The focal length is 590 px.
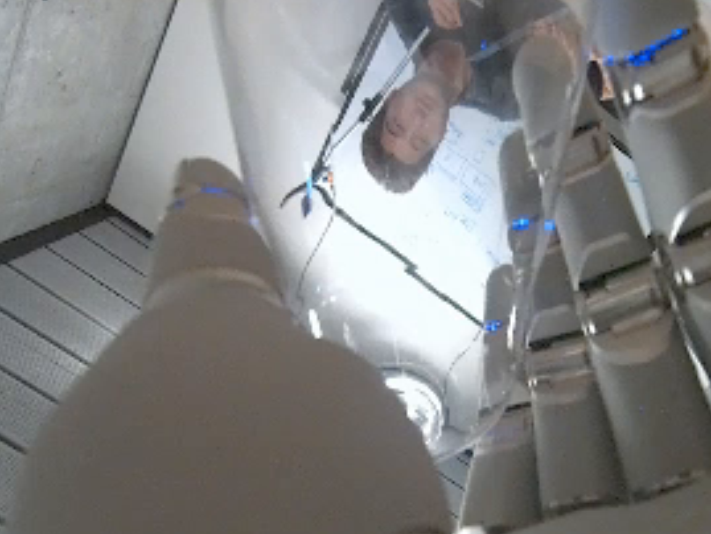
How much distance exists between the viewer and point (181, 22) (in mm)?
2535

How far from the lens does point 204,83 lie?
8.466 ft

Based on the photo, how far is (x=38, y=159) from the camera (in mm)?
2233

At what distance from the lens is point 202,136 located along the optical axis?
2.642 metres

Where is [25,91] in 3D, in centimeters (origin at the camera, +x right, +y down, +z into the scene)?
(-98.9, -47.1, 201.2)

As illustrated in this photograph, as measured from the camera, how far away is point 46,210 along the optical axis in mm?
2422

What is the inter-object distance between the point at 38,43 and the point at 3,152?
0.333 metres

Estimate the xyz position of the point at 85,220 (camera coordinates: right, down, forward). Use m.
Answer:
(-1.107, -0.154, 2.655)

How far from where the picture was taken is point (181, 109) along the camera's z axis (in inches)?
103.69

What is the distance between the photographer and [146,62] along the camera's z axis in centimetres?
258.0

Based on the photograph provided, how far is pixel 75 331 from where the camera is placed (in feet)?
6.908

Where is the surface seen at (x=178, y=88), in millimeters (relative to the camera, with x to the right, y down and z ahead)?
(-698, -643, 2615)

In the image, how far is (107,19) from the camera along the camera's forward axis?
87.00 inches

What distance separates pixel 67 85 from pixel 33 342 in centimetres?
80.1
